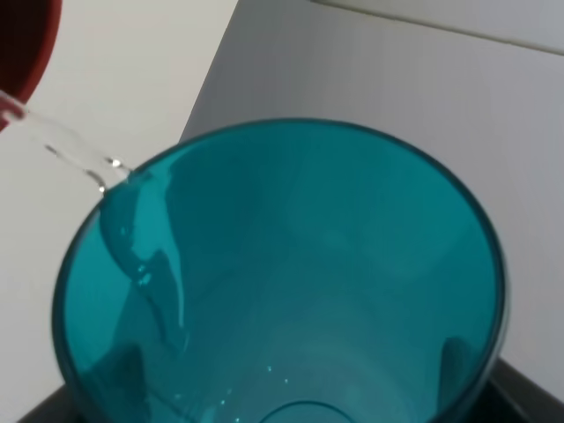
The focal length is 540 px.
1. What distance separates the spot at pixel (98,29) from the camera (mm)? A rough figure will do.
282
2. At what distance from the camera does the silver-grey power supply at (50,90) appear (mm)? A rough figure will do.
Silver-grey power supply not visible.
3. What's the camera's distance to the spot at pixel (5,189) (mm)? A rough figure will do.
267
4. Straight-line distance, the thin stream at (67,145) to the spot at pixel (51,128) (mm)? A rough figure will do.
16
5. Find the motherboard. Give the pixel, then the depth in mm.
Not in this picture.
